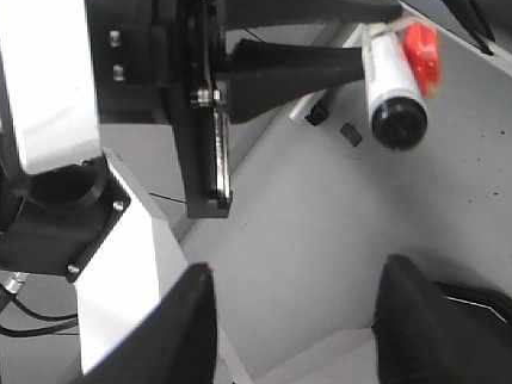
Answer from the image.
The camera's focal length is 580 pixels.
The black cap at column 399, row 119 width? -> approx. 1.4cm
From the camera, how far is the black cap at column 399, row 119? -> approx. 15.2cm
